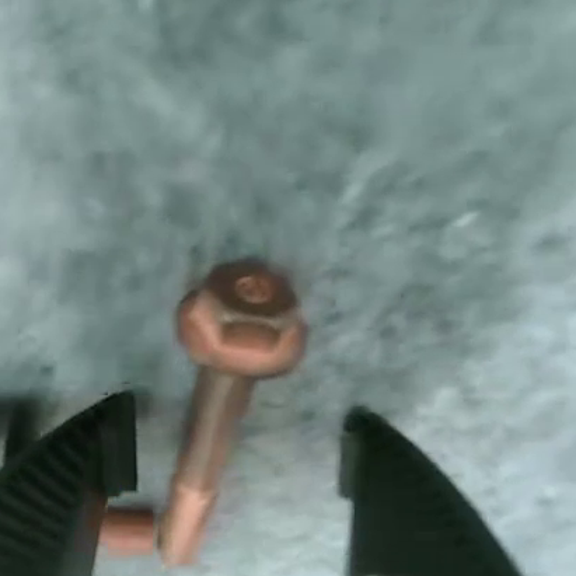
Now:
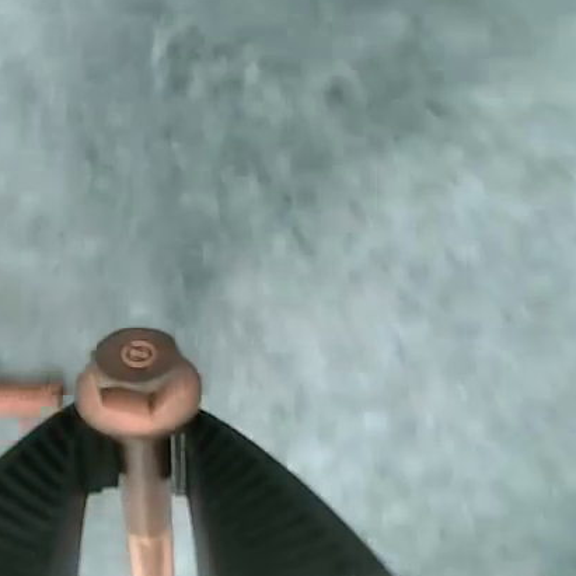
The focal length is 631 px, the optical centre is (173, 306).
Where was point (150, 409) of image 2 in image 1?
moved
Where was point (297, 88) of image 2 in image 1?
[518, 240]
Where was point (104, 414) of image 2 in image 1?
moved
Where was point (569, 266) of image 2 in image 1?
out of view
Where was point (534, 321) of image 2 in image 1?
out of view
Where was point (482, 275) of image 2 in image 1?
out of view
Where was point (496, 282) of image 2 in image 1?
out of view
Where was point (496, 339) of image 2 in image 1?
out of view
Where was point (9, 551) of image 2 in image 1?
on the gripper
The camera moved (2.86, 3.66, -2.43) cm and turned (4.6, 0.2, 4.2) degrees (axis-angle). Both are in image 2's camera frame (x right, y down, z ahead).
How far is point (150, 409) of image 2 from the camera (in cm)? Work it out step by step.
Same point in image 1: it moved, so can't triangulate
Estimated depth ≈ 11.4 cm
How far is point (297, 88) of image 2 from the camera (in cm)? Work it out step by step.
Same point in image 1: (518, 240)
Lens distortion: small
With the camera's turn undone = (518, 240) rotated by (-4.6, -0.2, -4.2) degrees = (509, 266)
Parallax in x = 509 - 297 = 212 px
Pixels from centre = 509 - 173 = 336 px
Depth = (focal length × move right - pixels from centre × move ahead) / parallax = (631 × 2.86 - 336 × (-2.43)) / 212 = (1804.66 - (-816.48)) / 212 = 2621.14 / 212 = 12.4 cm
